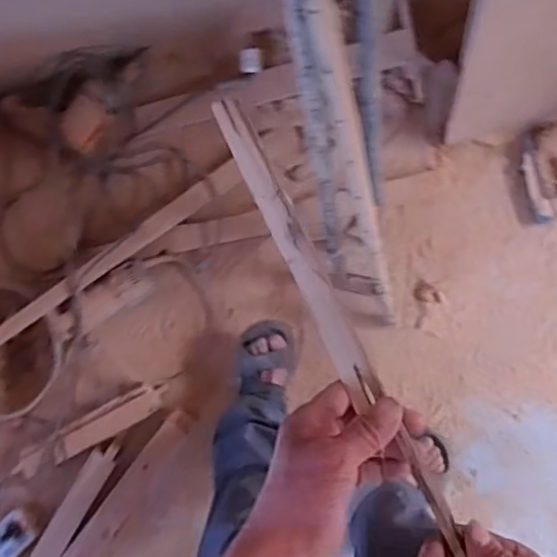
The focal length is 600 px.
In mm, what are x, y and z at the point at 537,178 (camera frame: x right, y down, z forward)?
(481, -186, 1131)

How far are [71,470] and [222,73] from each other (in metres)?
0.850

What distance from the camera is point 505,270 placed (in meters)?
1.139

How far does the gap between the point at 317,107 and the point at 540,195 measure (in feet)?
1.945

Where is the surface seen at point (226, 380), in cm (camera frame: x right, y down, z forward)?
(-10.2, 20.1, 116.8)

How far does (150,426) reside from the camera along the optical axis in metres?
1.200

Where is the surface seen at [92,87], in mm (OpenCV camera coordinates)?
(-370, -379, 1171)

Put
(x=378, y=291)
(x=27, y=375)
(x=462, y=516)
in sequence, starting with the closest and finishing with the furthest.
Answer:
(x=378, y=291) → (x=462, y=516) → (x=27, y=375)

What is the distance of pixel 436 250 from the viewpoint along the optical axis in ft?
3.782

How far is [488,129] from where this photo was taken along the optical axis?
1.087 meters

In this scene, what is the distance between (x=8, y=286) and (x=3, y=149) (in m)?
0.300

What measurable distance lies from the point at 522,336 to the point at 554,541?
0.394 m

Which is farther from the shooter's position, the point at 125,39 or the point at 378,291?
the point at 125,39

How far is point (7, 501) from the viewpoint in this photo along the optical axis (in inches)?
48.47

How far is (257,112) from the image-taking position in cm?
115.9

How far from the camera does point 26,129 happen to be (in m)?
1.246

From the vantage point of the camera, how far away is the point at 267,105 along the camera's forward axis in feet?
3.805

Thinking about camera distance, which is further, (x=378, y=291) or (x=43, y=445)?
(x=43, y=445)

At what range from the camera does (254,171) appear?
51.4 cm

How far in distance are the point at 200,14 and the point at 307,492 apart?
3.496 ft

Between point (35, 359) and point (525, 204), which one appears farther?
point (35, 359)

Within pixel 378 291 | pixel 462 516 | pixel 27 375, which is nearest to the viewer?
pixel 378 291

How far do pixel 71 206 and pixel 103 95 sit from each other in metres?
0.232
